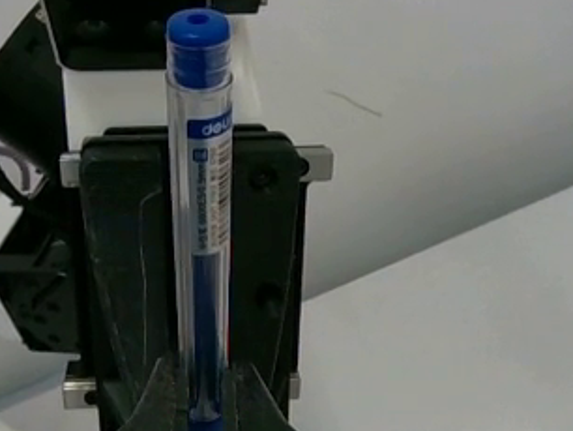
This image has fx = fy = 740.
Question: If I'm looking through this camera, how far away is point (2, 248)? Roughly is fine.
Answer: The depth of point (2, 248) is 338 mm.

Question: If I'm looking through this camera, how far away is point (474, 276)? Roughly is fine.
Answer: The depth of point (474, 276) is 813 mm.

Question: If I'm looking through this camera, how far away is point (547, 42)? Roughly is fine.
Answer: The depth of point (547, 42) is 876 mm.

